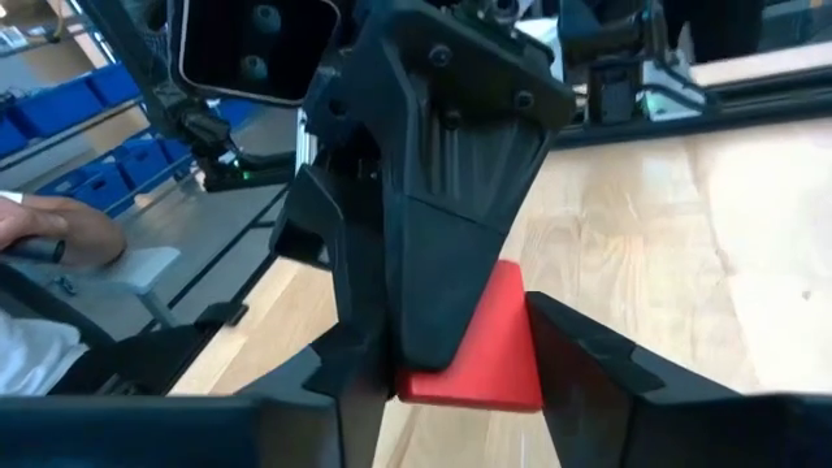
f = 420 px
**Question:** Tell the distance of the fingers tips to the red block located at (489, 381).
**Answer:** Roughly 23 mm

